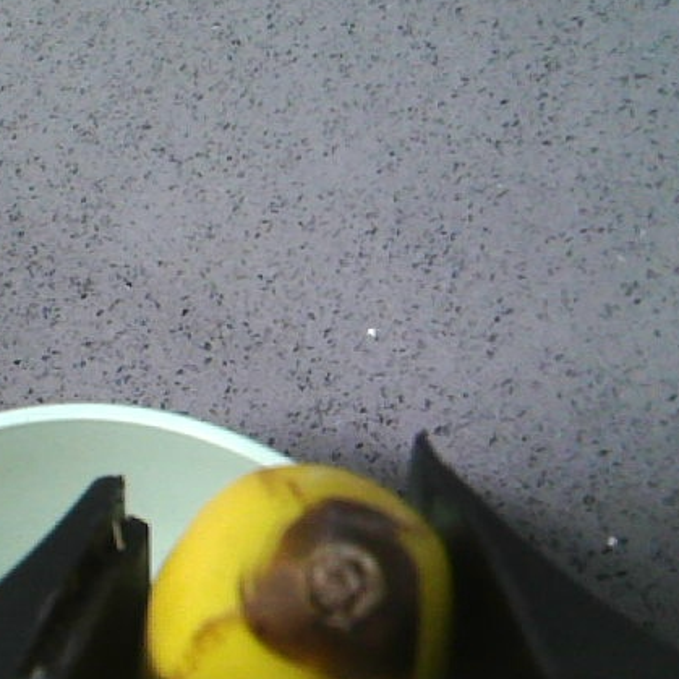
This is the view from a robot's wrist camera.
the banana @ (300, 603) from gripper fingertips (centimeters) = 3.8
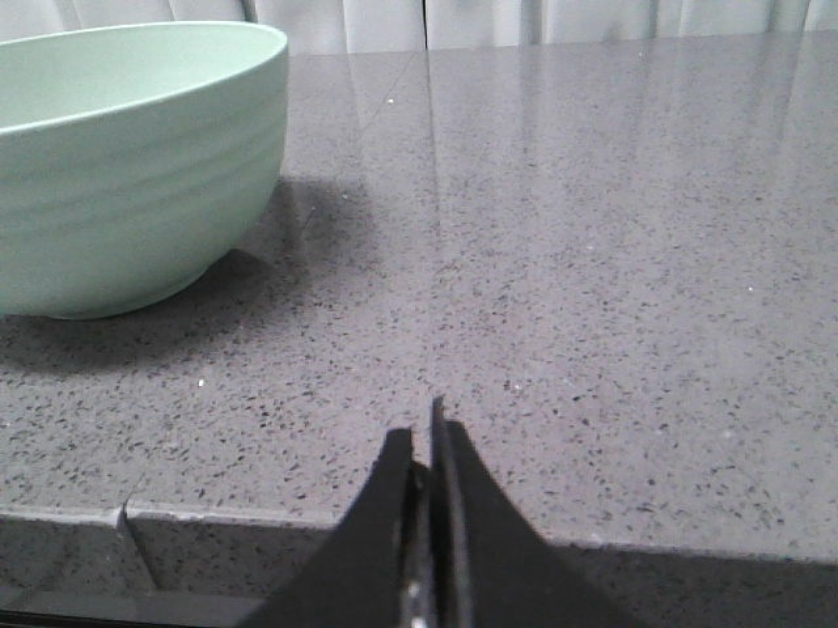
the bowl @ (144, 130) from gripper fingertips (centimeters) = 15.5
